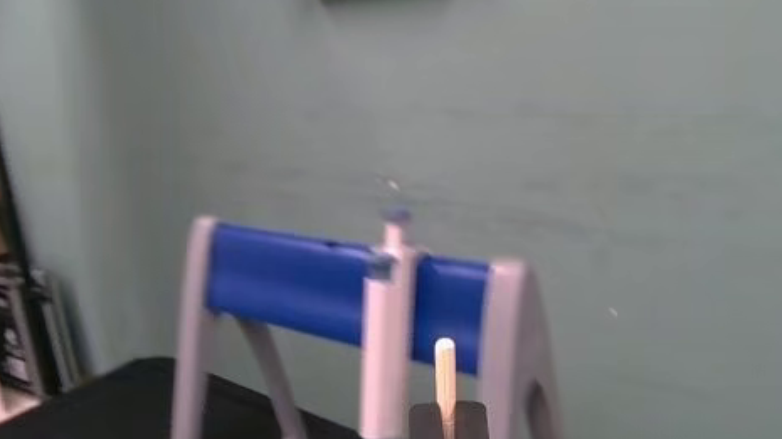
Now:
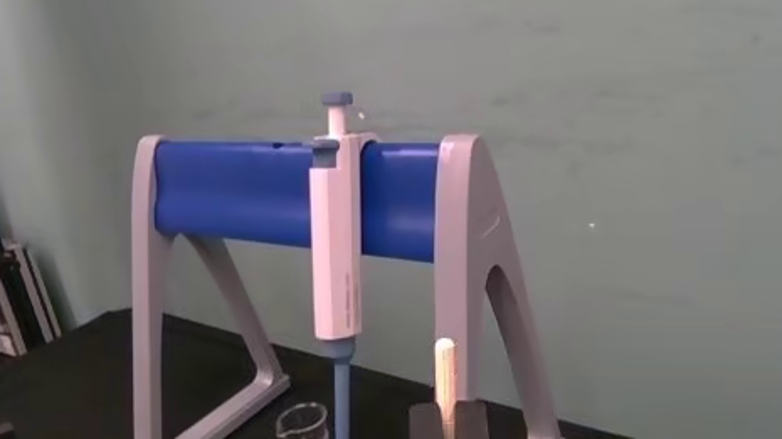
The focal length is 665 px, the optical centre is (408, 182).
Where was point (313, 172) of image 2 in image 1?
[370, 283]
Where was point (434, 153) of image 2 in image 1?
[484, 275]
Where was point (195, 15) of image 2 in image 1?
[239, 73]
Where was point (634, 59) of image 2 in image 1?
[665, 159]
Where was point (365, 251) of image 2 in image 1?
[413, 357]
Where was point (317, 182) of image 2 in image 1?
[373, 293]
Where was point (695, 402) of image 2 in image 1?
out of view
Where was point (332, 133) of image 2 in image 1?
[389, 246]
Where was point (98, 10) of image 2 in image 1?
[143, 58]
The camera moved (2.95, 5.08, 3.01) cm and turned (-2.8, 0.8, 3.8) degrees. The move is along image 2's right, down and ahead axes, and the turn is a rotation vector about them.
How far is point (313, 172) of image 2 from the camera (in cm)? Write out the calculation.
In image 1: (370, 283)
Lens distortion: small
Without the rotation = (370, 283) rotated by (2.8, -0.8, -3.8) degrees = (367, 253)
Parallax in y = 253 - 172 = 81 px
Pixels from centre = 253 - 182 = 71 px
Depth = (focal length · move down - pixels from centre · move ahead) / parallax = (665 · 5.08 - 71 · 3.01) / 81 = (3378.2 - 213.71) / 81 = 3164.49 / 81 = 39.1 cm
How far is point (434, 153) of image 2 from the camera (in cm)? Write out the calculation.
In image 1: (484, 275)
Lens distortion: small
Without the rotation = (484, 275) rotated by (2.8, -0.8, -3.8) degrees = (479, 237)
Parallax in y = 237 - 153 = 84 px
Pixels from centre = 237 - 182 = 55 px
Depth = (focal length · move down - pixels from centre · move ahead) / parallax = (665 · 5.08 - 55 · 3.01) / 84 = (3378.2 - 165.55) / 84 = 3212.65 / 84 = 38.2 cm
